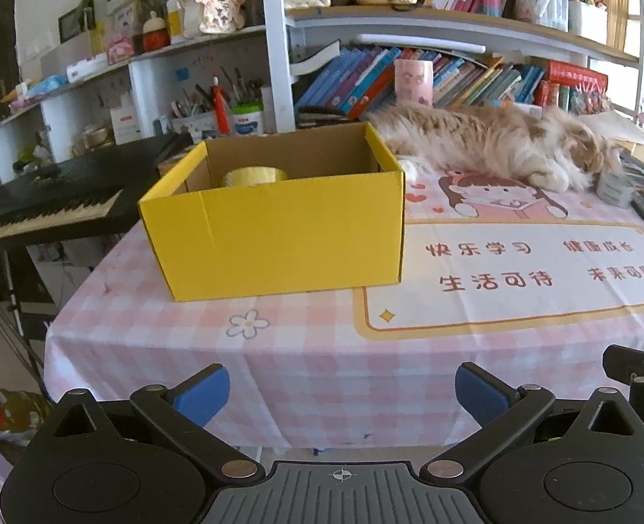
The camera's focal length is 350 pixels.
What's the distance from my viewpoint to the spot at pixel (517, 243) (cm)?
39.5 cm
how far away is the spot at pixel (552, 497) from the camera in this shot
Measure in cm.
4.0 cm
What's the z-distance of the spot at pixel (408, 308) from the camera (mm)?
316 mm
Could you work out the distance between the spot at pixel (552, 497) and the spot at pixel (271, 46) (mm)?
804 mm
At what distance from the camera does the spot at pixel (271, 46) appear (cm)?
64.9 cm
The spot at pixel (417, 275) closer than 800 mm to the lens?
yes
